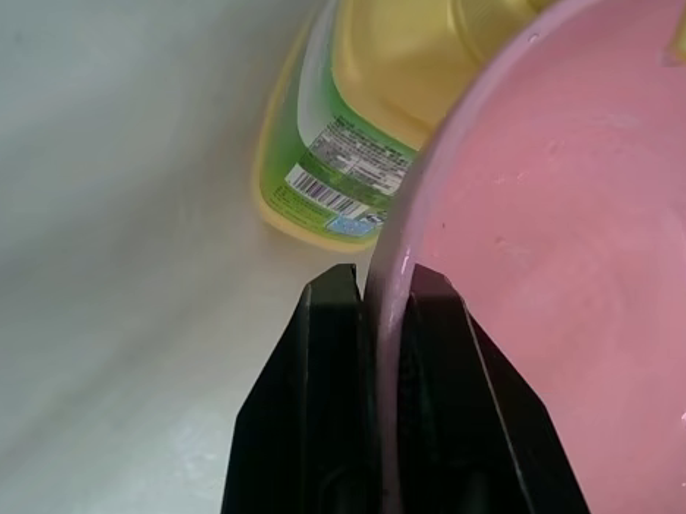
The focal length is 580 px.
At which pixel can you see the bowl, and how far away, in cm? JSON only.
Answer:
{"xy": [616, 262], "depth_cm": 13.6}

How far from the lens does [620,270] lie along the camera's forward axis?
0.14 meters

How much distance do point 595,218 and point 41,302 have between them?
0.603 feet

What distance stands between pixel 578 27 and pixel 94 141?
19.1 centimetres

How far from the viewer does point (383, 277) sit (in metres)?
0.07

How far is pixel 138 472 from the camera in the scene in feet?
0.68

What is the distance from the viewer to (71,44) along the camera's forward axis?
0.23m

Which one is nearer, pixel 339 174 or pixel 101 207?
pixel 339 174

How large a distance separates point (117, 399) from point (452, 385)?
6.86 inches

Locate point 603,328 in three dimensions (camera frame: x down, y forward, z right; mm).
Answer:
(17, 138, 62)

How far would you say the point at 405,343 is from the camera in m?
0.07

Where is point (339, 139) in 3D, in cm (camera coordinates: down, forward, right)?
(-3.0, 14.5, -0.1)

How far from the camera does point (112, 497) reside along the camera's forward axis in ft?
0.67

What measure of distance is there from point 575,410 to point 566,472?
0.08 m

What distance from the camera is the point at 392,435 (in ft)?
0.23

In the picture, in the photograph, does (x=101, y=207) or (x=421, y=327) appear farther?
(x=101, y=207)

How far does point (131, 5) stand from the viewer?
23.7 cm

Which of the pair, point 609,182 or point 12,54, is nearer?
point 609,182
